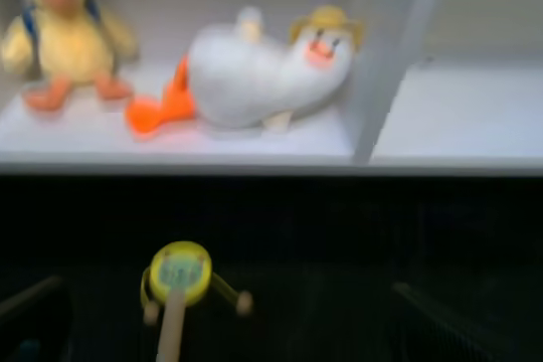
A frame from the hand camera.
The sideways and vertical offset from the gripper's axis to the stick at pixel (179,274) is 0.040 m left and 0.111 m down.
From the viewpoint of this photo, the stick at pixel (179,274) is 0.258 m away.
